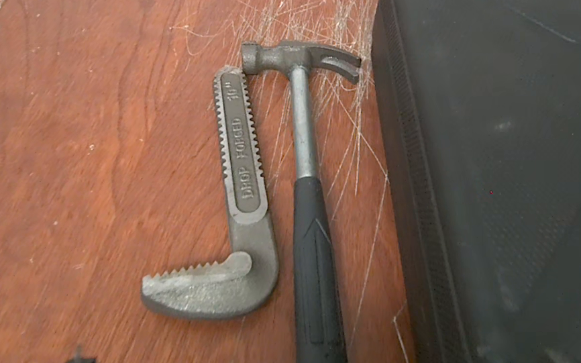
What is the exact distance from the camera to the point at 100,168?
21.2cm

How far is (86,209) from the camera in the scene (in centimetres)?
20.1

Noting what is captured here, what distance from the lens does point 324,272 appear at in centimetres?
16.8

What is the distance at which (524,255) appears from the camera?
0.12 m

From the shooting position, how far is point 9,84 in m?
0.24

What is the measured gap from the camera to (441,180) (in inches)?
5.52

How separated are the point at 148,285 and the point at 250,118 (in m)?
0.08

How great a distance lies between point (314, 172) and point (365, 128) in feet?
0.14

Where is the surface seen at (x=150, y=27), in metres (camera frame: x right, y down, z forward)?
(-0.083, -0.087, 0.268)

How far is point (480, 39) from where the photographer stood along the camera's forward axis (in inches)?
6.82

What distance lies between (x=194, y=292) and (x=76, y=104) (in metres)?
0.12

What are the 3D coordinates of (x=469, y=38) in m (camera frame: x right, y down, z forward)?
(0.073, -0.054, 0.173)

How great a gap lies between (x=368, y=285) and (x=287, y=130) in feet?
0.27

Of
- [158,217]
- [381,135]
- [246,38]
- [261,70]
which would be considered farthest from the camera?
[246,38]

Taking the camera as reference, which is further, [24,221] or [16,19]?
[16,19]

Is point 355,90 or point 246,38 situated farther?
point 246,38

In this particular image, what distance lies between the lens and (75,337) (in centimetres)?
17.3
